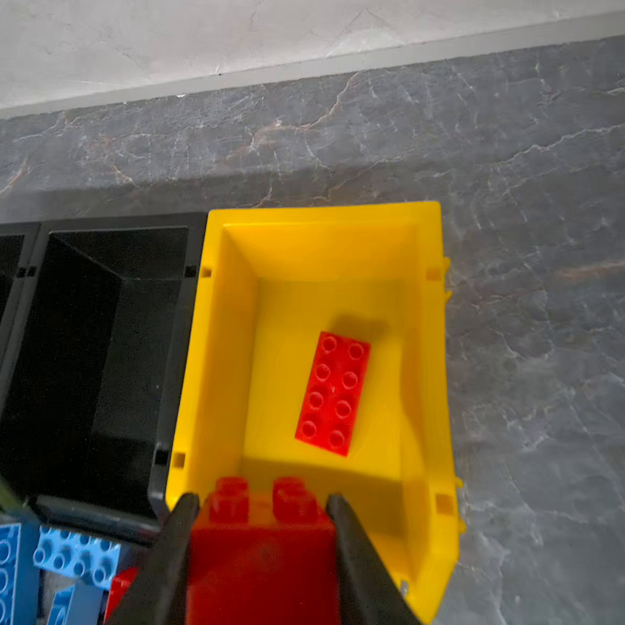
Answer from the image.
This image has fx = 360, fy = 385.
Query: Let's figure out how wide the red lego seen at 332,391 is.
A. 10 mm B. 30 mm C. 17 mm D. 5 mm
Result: B
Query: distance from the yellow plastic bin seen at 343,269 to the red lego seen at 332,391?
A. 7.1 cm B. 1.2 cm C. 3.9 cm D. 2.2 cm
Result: A
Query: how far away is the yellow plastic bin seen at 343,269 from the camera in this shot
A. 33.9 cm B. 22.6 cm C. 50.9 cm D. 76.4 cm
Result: B
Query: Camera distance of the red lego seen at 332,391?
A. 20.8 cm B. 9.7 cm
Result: A
